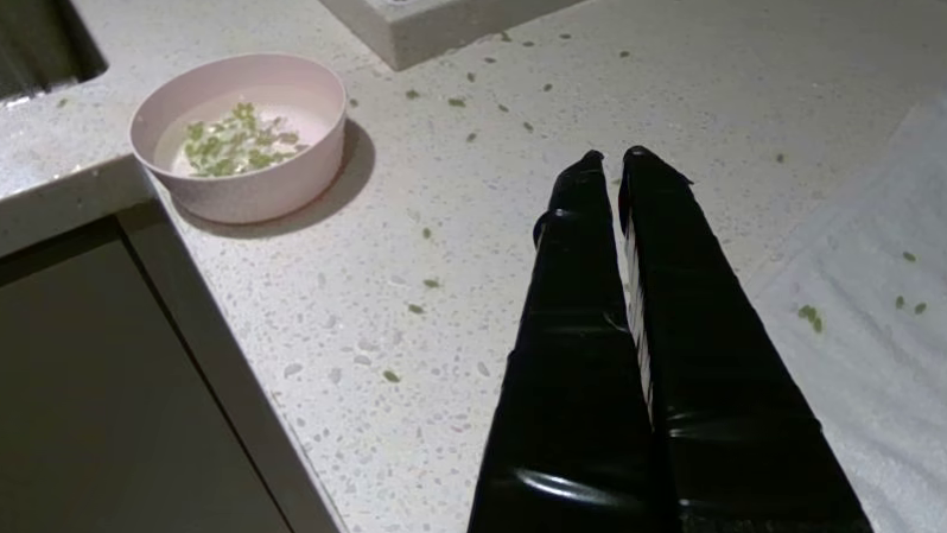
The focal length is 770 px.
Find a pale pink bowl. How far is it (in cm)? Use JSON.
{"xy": [294, 89], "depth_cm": 48.7}
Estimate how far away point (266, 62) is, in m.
0.48
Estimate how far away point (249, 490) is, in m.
0.77
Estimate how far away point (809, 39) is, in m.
0.58
